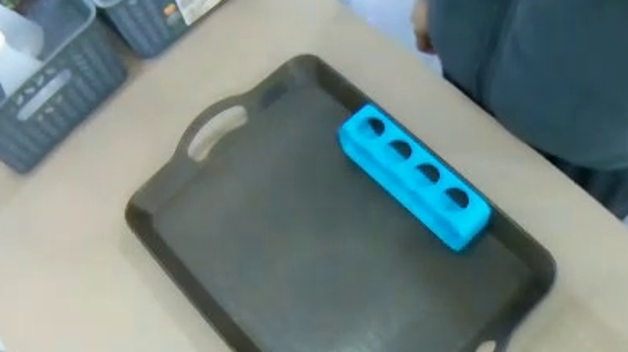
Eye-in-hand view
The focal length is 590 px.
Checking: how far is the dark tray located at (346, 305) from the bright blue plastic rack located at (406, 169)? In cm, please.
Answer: Around 14.7 centimeters
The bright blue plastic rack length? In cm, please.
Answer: Around 17.7 centimeters
